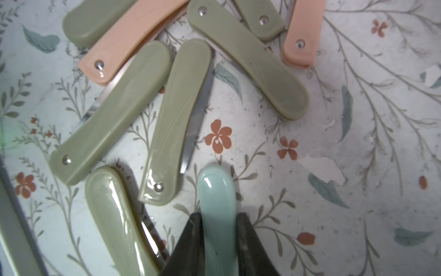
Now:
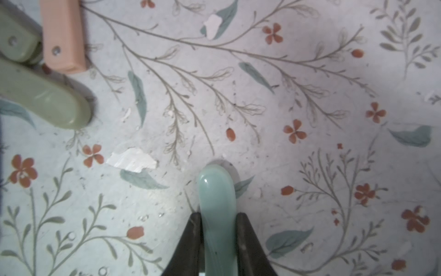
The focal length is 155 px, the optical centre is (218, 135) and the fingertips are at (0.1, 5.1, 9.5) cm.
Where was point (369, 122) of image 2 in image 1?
out of view
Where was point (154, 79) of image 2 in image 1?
[365, 102]
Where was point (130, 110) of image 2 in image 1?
[334, 121]
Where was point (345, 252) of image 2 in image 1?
out of view
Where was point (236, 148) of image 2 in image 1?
[425, 198]
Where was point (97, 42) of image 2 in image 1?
[321, 47]
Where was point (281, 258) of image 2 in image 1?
out of view
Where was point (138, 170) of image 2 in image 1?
[326, 180]
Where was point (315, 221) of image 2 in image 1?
out of view
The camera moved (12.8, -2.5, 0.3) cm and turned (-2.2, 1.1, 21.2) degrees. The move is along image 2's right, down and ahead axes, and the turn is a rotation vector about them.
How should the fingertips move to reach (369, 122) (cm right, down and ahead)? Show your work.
Match in image 1: out of view, so can't triangulate
Depth by eye: about 10.4 cm
Right of the camera = (x - centre x) * depth / focal length = (369 - 218) * 10.4 / 155 = 10.1 cm
Down from the camera = (y - centre y) * depth / focal length = (122 - 135) * 10.4 / 155 = -0.9 cm
From the fingertips = (right, down, depth) - fingertips = (10.1, -0.9, 10.4) - (0.1, 5.1, 9.5) = (10.0, -6.0, 0.9) cm
Would the fingertips close on that exact spot? no
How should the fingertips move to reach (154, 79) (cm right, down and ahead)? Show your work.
Match in image 1: (365, 102)
Lens distortion: small
Corrected for the turn = (365, 102) rotated by (2.2, -1.1, -21.2) degrees = (339, 46)
Disparity in x = 339 - 154 = 185 px
Pixels from centre = 339 - 218 = 121 px
Depth = (focal length * move right - pixels from centre * move ahead) / disparity = (155 * 12.8 - 121 * 0.3) / 185 = (1984 - 36.3) / 185 = 1947.7 / 185 = 10.5 cm
Right of the camera: about -4.3 cm
Down from the camera: about -3.5 cm
From the fingertips = (right, down, depth) - fingertips = (-4.3, -3.5, 10.5) - (0.1, 5.1, 9.5) = (-4.4, -8.6, 1.0) cm
Would the fingertips close on that exact spot? no
